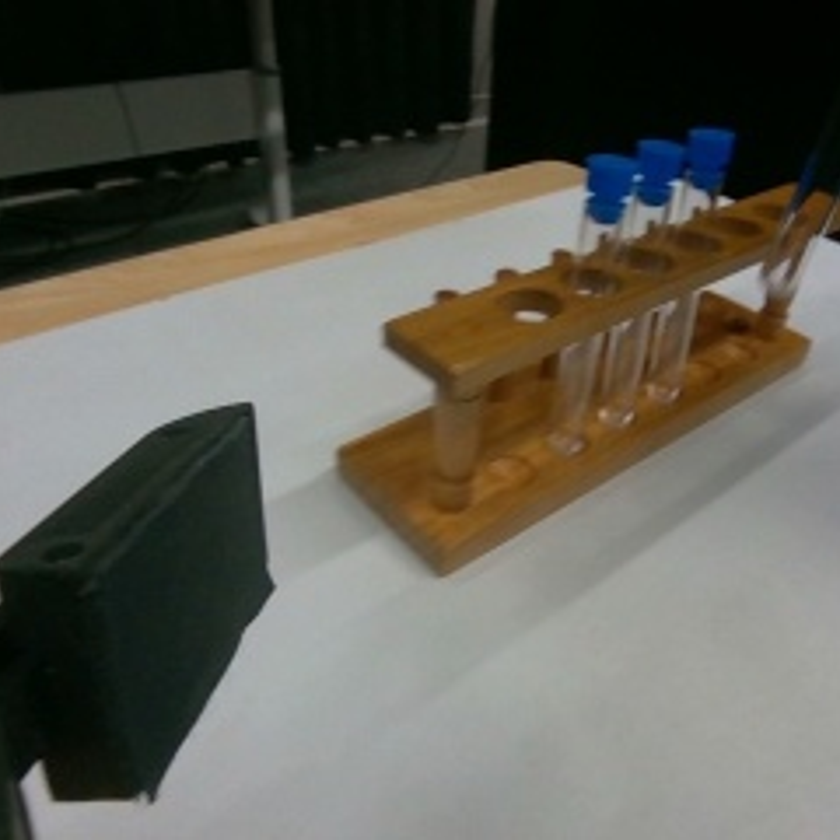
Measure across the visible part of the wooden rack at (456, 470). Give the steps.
Physical span ≈ 18.9 cm
Opposite edges: (353, 485), (767, 244)
Span in pixels = √((767 − 353)² + (485 − 244)²) = 479 px
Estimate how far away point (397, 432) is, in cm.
30.4
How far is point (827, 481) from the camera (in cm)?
32.2
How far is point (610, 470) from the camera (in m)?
0.309
